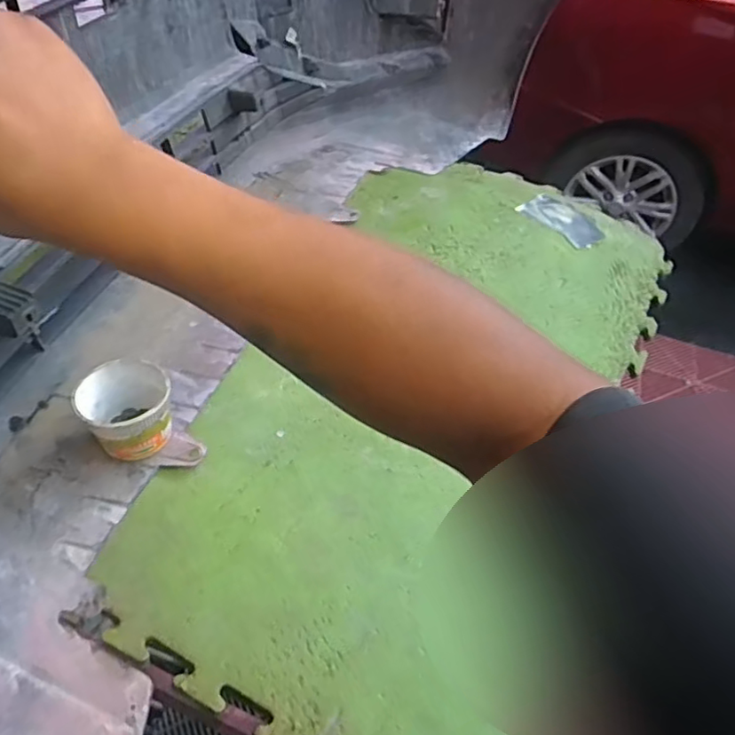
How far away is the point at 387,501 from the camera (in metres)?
0.695

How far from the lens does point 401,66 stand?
120.4 cm

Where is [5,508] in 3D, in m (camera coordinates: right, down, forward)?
(-0.371, 0.144, 0.616)

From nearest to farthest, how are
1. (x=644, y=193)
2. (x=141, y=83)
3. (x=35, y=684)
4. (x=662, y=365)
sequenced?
1. (x=35, y=684)
2. (x=141, y=83)
3. (x=662, y=365)
4. (x=644, y=193)

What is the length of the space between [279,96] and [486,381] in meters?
0.902

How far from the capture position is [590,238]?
1.078 meters

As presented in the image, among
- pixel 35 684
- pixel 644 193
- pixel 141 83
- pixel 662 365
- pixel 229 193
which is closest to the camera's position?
pixel 229 193

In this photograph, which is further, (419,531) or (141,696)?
(419,531)

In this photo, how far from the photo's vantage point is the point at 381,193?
3.470 ft

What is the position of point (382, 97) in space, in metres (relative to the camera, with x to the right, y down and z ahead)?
(0.031, -0.575, 1.276)

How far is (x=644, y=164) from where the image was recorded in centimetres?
229.4

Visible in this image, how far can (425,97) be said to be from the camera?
1.285 meters

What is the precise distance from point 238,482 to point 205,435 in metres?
0.074

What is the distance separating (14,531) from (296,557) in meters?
0.283

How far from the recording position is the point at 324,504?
2.226 ft

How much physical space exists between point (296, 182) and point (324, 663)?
79.3 cm

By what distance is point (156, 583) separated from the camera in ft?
1.883

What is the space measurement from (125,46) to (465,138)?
74.9cm

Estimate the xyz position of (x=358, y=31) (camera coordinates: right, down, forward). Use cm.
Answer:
(-1.7, -62.6, 111.8)

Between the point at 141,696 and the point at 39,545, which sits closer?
the point at 141,696

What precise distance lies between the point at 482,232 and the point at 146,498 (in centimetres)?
67.5

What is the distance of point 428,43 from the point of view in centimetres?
119.5
